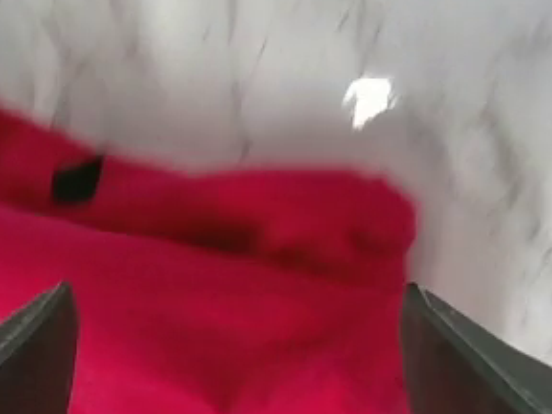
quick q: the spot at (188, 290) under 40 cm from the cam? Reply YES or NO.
YES
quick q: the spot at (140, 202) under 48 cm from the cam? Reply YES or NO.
YES
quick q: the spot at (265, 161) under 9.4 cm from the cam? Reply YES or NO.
NO
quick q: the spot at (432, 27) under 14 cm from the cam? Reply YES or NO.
NO
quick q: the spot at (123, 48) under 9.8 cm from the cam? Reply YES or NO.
NO
